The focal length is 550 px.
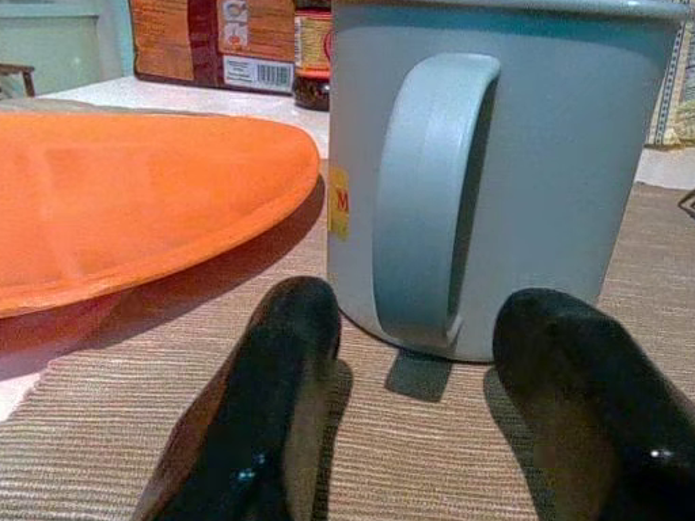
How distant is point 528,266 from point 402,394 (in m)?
0.04

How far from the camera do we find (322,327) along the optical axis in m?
0.10

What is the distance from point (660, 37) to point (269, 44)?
1.348 ft

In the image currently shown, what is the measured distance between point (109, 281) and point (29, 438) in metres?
0.04

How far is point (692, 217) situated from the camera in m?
0.23

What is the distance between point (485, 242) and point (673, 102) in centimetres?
30.9

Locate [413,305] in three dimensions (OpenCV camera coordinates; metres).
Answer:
(0.012, 0.008, 0.102)

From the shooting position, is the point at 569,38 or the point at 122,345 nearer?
the point at 569,38

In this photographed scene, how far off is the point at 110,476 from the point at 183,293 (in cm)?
6.1

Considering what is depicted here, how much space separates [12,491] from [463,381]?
89 mm

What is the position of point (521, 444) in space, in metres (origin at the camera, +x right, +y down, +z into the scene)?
(0.035, 0.037, 0.109)

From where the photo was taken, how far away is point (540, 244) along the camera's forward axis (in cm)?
11.2

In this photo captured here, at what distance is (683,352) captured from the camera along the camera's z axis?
0.14 m

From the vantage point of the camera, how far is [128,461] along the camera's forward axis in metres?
0.10

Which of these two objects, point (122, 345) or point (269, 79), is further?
point (269, 79)

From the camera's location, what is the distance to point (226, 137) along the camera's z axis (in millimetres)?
278

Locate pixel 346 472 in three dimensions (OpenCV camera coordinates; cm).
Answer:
(0.0, 3.9, 10.3)

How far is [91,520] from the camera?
95 millimetres

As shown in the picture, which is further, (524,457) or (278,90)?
(278,90)

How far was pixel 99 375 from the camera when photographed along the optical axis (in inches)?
4.93

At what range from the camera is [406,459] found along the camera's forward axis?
10.6 cm

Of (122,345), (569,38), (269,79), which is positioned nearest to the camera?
(569,38)

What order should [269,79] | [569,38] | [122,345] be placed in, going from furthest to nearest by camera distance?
[269,79], [122,345], [569,38]
